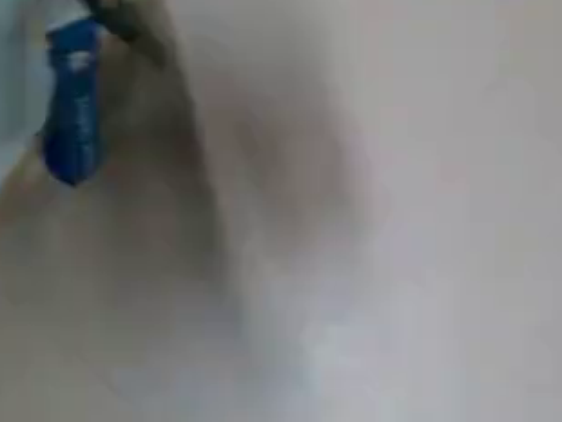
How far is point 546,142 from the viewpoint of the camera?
33.7cm

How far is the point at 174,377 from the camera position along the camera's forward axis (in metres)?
0.341

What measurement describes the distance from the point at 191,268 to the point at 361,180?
0.092m

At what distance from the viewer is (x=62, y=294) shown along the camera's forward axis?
33.8 cm

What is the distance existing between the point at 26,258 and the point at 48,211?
2.6 centimetres

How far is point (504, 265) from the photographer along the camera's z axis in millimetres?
339

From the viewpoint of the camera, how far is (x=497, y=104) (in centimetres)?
33.6

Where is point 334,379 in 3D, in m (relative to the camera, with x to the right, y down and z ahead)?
(0.026, 0.083, 0.341)

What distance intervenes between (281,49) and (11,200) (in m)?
0.147

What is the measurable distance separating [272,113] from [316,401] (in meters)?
0.142

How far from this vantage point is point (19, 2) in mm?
219

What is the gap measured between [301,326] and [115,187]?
113 mm

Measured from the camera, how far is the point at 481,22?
1.098 feet

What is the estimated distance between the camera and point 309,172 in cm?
33.7

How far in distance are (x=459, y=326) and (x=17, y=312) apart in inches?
8.52

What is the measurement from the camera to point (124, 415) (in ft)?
1.119

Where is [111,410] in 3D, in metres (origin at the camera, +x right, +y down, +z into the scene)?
(-0.084, 0.099, 0.341)

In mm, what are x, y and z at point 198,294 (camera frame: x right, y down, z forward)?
(-40, 41, 339)
